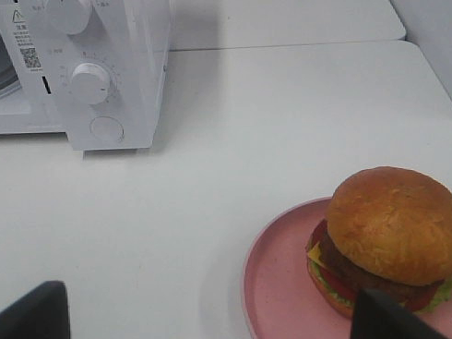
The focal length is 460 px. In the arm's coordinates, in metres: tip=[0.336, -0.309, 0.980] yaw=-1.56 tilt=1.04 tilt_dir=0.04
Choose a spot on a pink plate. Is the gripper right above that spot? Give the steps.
Pink plate: pixel (287, 316)
Where the gripper would land: below the image
Gap right in the image ≈ 0.053 m
Gap up in the image ≈ 0.105 m
Image right, in the arm's axes = (cos(yaw), sin(yaw)) = (cos(-1.56), sin(-1.56)) = (0.011, -1.000)
Image up, in the arm's axes = (-sin(yaw), cos(yaw)) = (1.000, 0.011)
Move = gap right * image right + gap up * image up = 0.053 * (0.011, -1.000) + 0.105 * (1.000, 0.011) = (0.106, -0.052) m
Goal = tip + move = (0.336, -0.309) + (0.106, -0.052) = (0.442, -0.361) m
Distance to move = sqrt(0.106^2 + (-0.052)^2) = 0.118 m
Lined up (within 0.02 m)? 0.118 >= 0.02, so no
